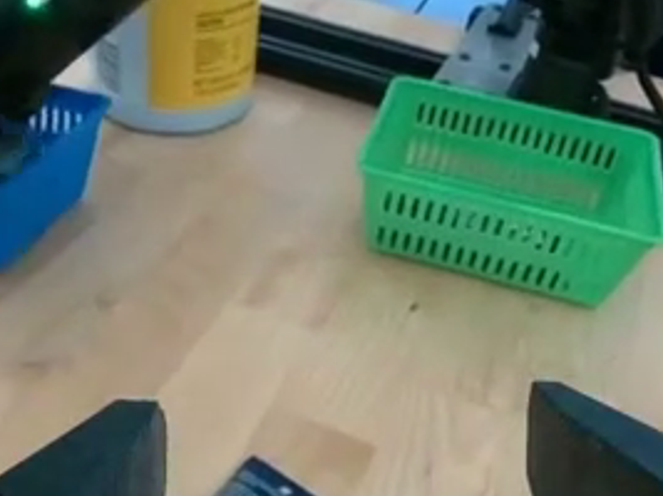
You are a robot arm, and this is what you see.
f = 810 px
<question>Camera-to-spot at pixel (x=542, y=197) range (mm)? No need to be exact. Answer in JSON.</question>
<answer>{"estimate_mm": 497}</answer>
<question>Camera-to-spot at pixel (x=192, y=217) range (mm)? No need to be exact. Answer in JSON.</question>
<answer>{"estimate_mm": 445}</answer>
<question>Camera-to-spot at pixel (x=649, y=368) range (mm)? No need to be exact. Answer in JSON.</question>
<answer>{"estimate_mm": 398}</answer>
